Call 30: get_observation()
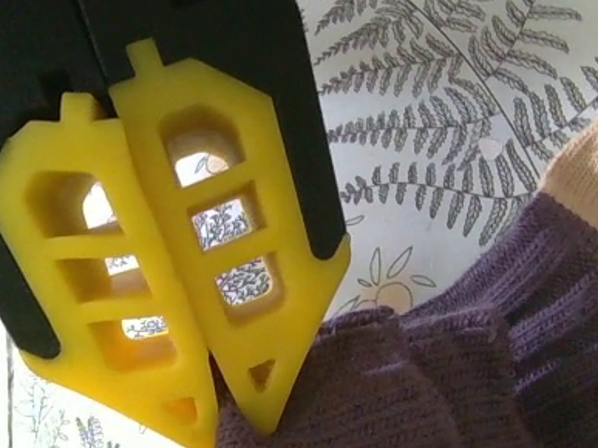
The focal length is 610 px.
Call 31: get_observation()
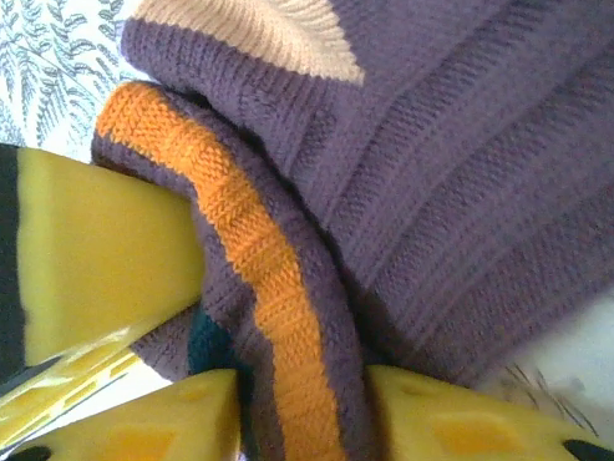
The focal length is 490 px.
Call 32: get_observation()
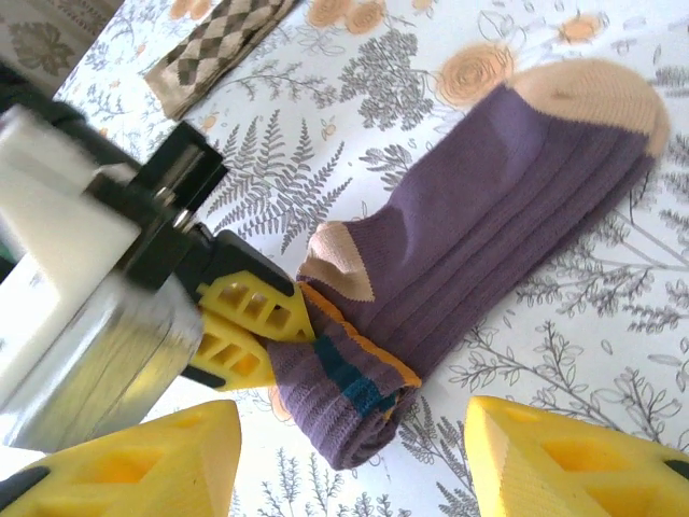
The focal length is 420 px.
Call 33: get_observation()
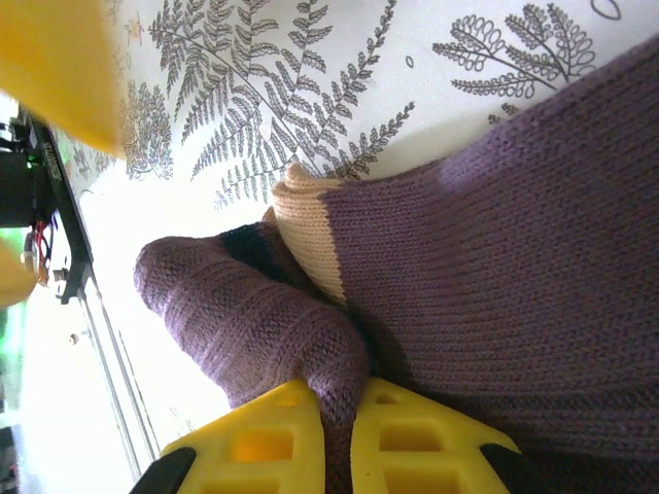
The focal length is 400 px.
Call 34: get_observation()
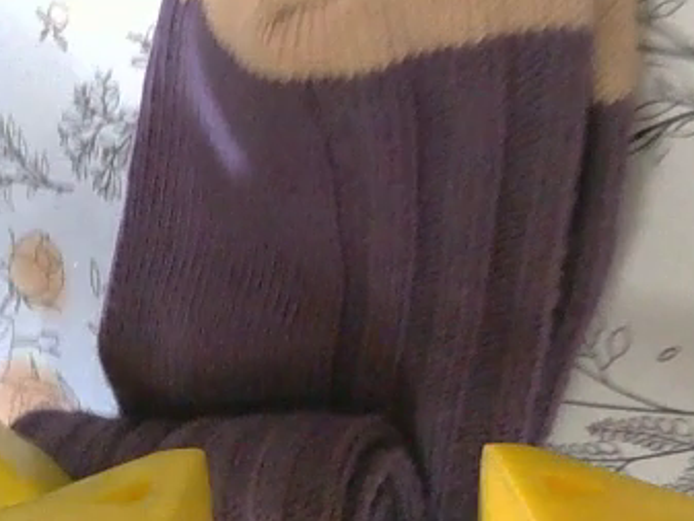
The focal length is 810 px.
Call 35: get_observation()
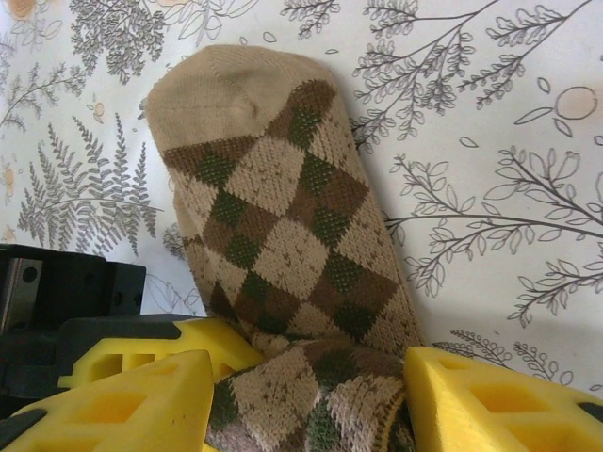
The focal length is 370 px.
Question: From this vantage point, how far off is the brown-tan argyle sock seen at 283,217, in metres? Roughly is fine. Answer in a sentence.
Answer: That's 0.13 metres.

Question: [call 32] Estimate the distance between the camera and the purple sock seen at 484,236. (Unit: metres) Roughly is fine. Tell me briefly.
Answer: About 0.19 metres.

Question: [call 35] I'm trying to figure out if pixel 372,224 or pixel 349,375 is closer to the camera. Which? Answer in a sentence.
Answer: It's pixel 349,375.

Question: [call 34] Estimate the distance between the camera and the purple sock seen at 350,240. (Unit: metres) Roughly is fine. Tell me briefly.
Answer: Somewhere near 0.12 metres.

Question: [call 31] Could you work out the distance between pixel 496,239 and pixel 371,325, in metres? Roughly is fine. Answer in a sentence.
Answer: It's about 0.03 metres.

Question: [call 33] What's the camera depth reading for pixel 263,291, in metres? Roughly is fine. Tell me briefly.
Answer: 0.09 metres or so.

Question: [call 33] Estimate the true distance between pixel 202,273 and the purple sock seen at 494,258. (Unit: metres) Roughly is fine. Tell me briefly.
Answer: ~0.06 metres

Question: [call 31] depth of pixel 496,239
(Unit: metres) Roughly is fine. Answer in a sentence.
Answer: It's 0.08 metres away.

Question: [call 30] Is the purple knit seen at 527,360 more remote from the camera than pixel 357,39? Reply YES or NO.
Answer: NO.

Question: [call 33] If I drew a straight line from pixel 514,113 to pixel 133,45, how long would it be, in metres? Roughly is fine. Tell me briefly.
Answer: Somewhere around 0.20 metres.

